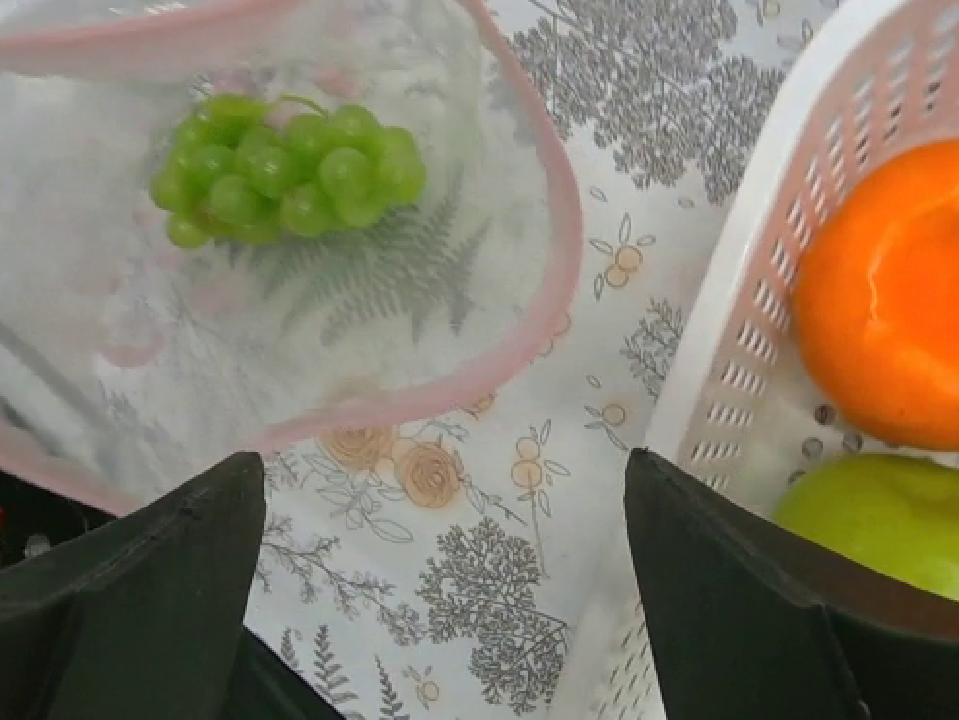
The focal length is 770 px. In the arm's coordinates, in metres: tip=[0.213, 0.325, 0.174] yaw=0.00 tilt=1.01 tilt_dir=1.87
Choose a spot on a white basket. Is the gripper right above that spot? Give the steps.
White basket: pixel (952, 39)
Going straight down, the gripper lands at: (619, 449)
Error right in the image ≈ 0.102 m
Error up in the image ≈ 0.108 m
Image right, in the arm's axes = (cos(yaw), sin(yaw)) = (cos(0.00), sin(0.00)) = (1.000, 0.000)
Image up, in the arm's axes = (-sin(yaw), cos(yaw)) = (0.000, 1.000)
Move = error right · image right + error up · image up = 0.102 · (1.000, 0.000) + 0.108 · (0.000, 1.000) = (0.102, 0.108) m
New position = tip + move = (0.213, 0.325) + (0.102, 0.108) = (0.315, 0.433) m
Distance to move = √(0.102² + 0.108²) = 0.149 m
Lined up (within 0.02 m)? 0.149 ≥ 0.02, so no
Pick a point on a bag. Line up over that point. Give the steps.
Bag: pixel (103, 360)
Going straight down, the gripper lands at: (619, 449)
Error right in the image ≈ -0.267 m
Error up in the image ≈ 0.043 m
Image right, in the arm's axes = (cos(yaw), sin(yaw)) = (cos(0.00), sin(0.00)) = (1.000, 0.000)
Image up, in the arm's axes = (-sin(yaw), cos(yaw)) = (0.000, 1.000)
Move = error right · image right + error up · image up = -0.267 · (1.000, 0.000) + 0.043 · (0.000, 1.000) = (-0.267, 0.043) m
New position = tip + move = (0.213, 0.325) + (-0.267, 0.043) = (-0.054, 0.368) m
Distance to move = √((-0.267)² + 0.043²) = 0.270 m
Lined up already (within 0.02 m)? 0.270 ≥ 0.02, so no
